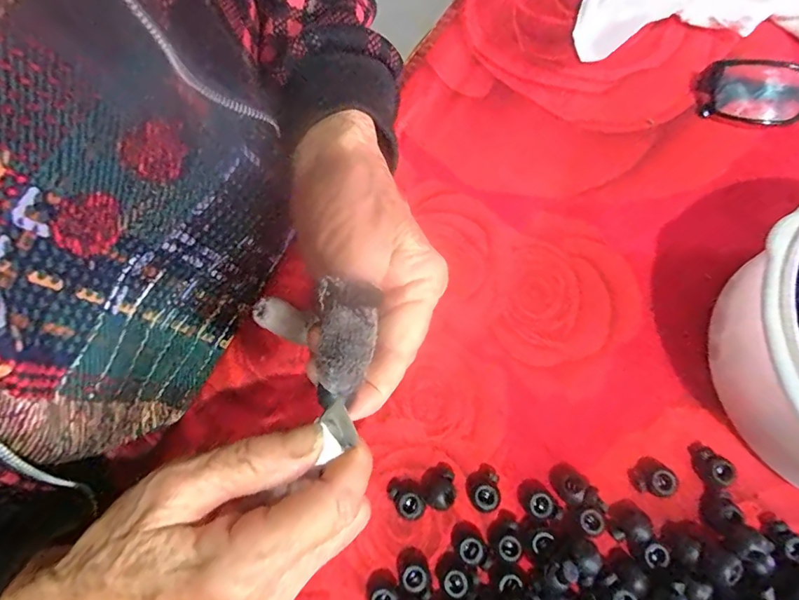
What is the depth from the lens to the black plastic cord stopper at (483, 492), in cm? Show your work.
Opposite edges: (483, 466), (483, 513)
Real span parallel to the image plane: about 2.4 cm
Span in pixels = 513 - 466 = 47 px
Focal length: about 460 px
Depth = focal length * real span / span in pixels = 460 * 2.4 / 47 = 23.5 cm
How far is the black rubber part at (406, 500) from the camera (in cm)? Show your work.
Opposite edges: (395, 479), (415, 520)
Real span parallel to the image plane: about 2.4 cm
Span in pixels = sqrt((415 - 395)^2 + (520 - 479)^2) = 46 px
Depth = focal length * real span / span in pixels = 460 * 2.4 / 46 = 24.0 cm
